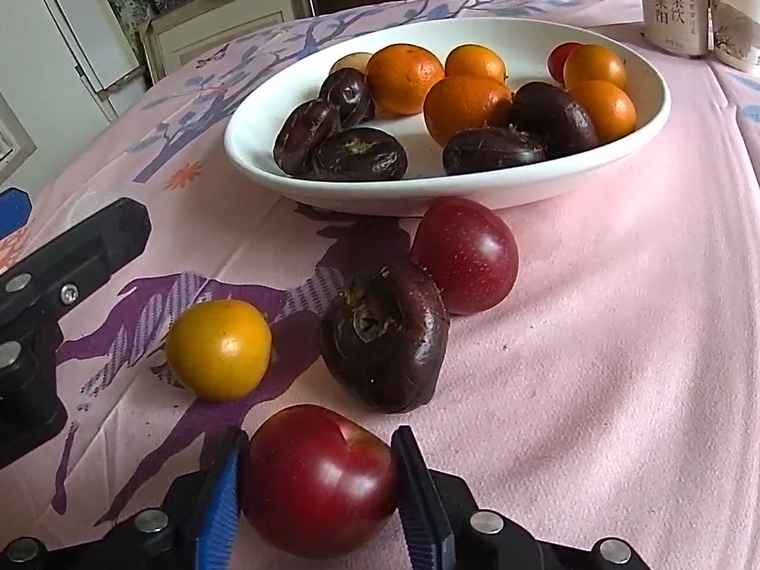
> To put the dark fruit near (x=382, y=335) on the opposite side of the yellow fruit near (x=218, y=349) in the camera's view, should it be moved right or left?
left
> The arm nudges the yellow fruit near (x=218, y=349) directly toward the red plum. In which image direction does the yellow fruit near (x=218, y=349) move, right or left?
right
